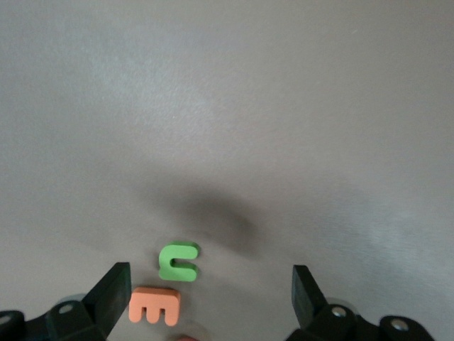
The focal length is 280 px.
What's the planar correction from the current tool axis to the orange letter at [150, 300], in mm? Move 41 millimeters to the left and 21 millimeters down.
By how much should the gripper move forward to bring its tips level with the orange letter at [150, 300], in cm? 1.2 centimeters in the pointing direction.
